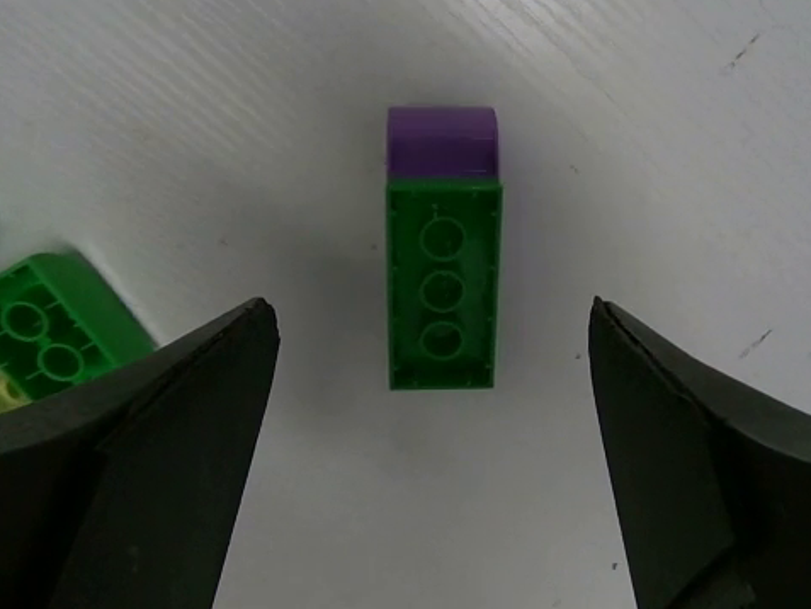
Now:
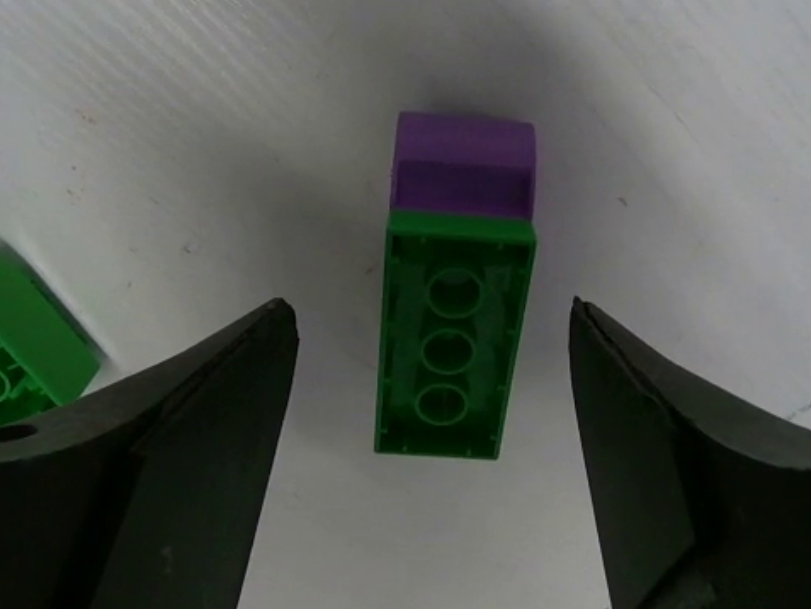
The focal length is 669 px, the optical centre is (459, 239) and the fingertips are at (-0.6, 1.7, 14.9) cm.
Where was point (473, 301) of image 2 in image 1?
[458, 244]
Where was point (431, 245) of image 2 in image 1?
[420, 198]
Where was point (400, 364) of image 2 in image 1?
[405, 306]
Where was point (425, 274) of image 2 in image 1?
[418, 224]
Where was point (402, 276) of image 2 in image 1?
[400, 228]
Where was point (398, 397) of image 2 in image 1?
[406, 336]
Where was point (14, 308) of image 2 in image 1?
[86, 296]
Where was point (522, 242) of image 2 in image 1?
[491, 190]
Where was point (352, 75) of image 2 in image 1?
[350, 84]
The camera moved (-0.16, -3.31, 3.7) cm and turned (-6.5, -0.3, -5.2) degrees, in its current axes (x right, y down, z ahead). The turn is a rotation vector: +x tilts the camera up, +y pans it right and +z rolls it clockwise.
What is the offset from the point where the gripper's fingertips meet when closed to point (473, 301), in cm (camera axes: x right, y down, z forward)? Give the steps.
In image 1: (458, 244)
Lens distortion: small
With the camera's turn undone = (458, 244) rotated by (6.5, 0.3, 5.2) degrees = (465, 168)
Disparity in y = 168 - 301 = -133 px
Pixels from centre = 168 - 239 = -71 px
Depth = (focal length * move down - pixels from centre * move ahead) / disparity = (669 * (-3.31) - (-71) * 3.7) / (-133) = (-2214.39 - (-262.7)) / (-133) = -1951.69 / (-133) = 14.7 cm
Right of the camera = (x - centre x) * depth / focal length = (473 - 459) * 14.7 / 669 = 0.3 cm
Down from the camera = (y - centre y) * depth / focal length = (301 - 239) * 14.7 / 669 = 1.4 cm
From the fingertips = (right, down, depth) - fingertips = (0.3, 1.4, 14.7) - (-0.6, 1.7, 14.9) = (0.9, -0.3, -0.2) cm
Would the fingertips close on that exact spot? yes
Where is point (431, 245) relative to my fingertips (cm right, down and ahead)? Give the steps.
In image 1: (420, 198)
Lens distortion: small
With the camera's turn undone = (420, 198) rotated by (6.5, 0.3, 5.2) degrees = (430, 118)
Disparity in y = 118 - 245 = -127 px
Pixels from centre = 118 - 239 = -121 px
Depth = (focal length * move down - pixels from centre * move ahead) / disparity = (669 * (-3.31) - (-121) * 3.7) / (-127) = (-2214.39 - (-447.7)) / (-127) = -1766.69 / (-127) = 13.9 cm
Right of the camera = (x - centre x) * depth / focal length = (431 - 459) * 13.9 / 669 = -0.6 cm
Down from the camera = (y - centre y) * depth / focal length = (245 - 239) * 13.9 / 669 = 0.1 cm
From the fingertips = (right, down, depth) - fingertips = (-0.6, 0.1, 13.9) - (-0.6, 1.7, 14.9) = (0.0, -1.6, -1.0) cm
Would the fingertips close on that exact spot? maybe
